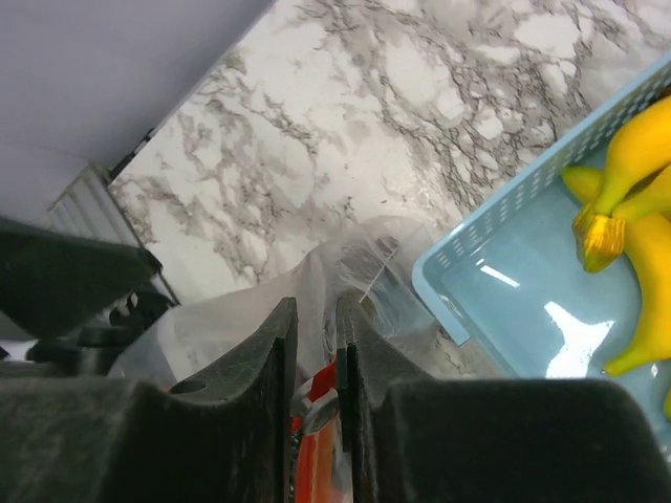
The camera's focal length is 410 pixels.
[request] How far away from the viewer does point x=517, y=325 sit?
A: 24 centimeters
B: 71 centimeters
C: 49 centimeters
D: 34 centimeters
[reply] D: 34 centimeters
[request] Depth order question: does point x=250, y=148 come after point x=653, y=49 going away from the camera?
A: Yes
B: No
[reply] A: Yes
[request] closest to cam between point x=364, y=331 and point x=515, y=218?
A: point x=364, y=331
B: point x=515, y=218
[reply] A: point x=364, y=331
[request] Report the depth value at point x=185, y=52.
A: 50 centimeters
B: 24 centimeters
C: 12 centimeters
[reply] A: 50 centimeters
